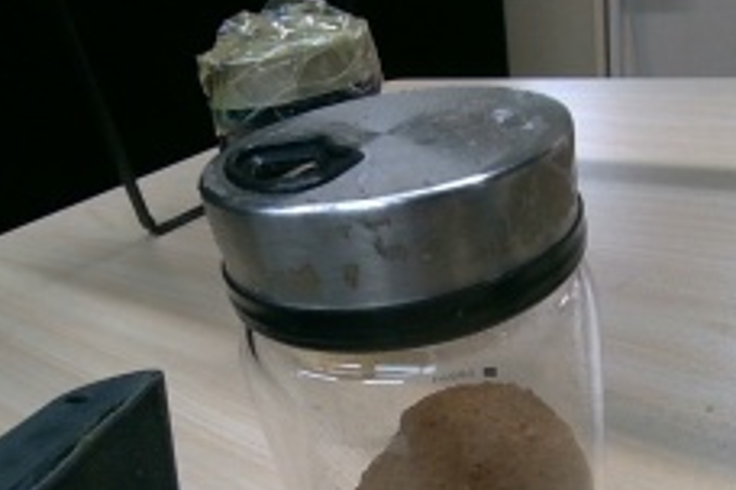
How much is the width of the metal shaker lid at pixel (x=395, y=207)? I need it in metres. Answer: Approximately 0.047m.
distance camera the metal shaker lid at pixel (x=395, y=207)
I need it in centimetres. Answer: Roughly 8.2cm.
